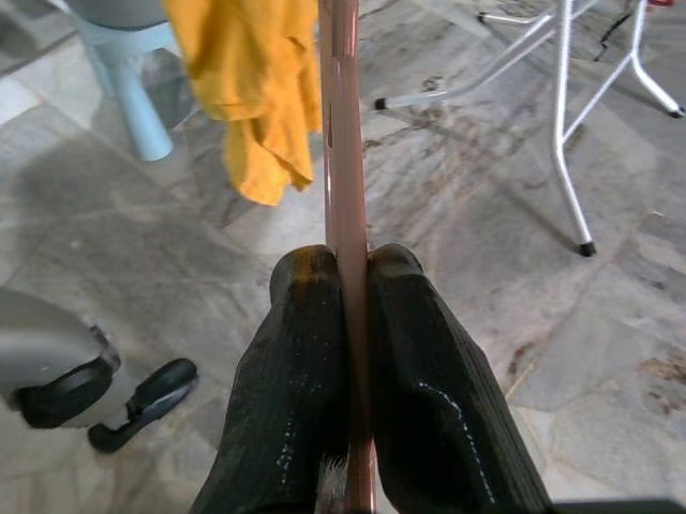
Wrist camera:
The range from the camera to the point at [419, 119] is 107.9 centimeters.
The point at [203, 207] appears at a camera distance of 95.3 centimeters.
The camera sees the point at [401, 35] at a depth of 122.9 centimeters.
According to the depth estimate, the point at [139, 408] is 68.7 centimeters from the camera.
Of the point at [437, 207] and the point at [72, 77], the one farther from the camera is the point at [72, 77].
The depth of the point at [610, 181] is 100.9 centimeters.
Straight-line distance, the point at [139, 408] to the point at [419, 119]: 86.3 centimeters.
